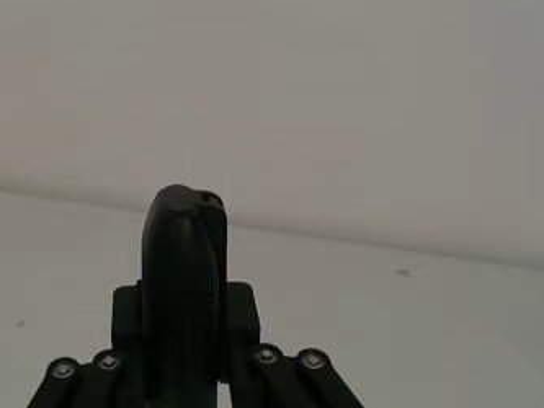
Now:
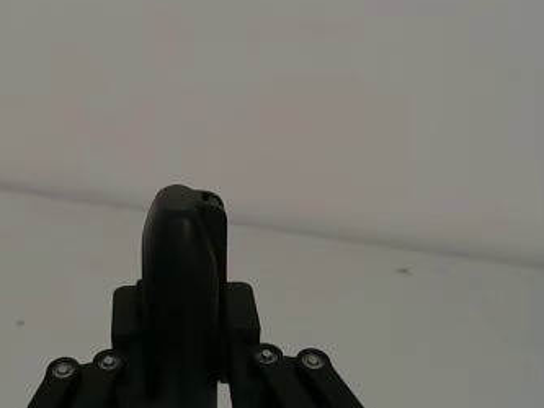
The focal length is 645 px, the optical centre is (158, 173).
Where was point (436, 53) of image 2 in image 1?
[437, 54]
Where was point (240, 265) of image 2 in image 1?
[240, 266]
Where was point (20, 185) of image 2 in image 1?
[21, 187]
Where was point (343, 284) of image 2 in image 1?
[344, 286]
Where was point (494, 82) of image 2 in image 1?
[494, 83]
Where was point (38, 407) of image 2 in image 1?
on the gripper
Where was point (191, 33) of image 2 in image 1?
[192, 35]
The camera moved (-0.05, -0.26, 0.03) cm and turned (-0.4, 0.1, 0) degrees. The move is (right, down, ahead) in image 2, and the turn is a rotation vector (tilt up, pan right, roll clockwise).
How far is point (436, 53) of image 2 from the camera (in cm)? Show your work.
In image 1: (437, 54)
Lens distortion: small
With the camera's turn undone = (437, 54) rotated by (0.4, -0.1, 0) degrees = (436, 49)
Shift in y = 49 - 53 = -4 px, too small to triangulate
Depth ≈ 50.4 cm
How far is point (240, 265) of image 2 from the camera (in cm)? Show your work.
In image 1: (240, 266)
Lens distortion: small
With the camera's turn undone = (240, 266) rotated by (0.4, -0.1, 0) degrees = (239, 261)
Shift in y = 261 - 265 = -4 px, too small to triangulate
Depth ≈ 52.3 cm
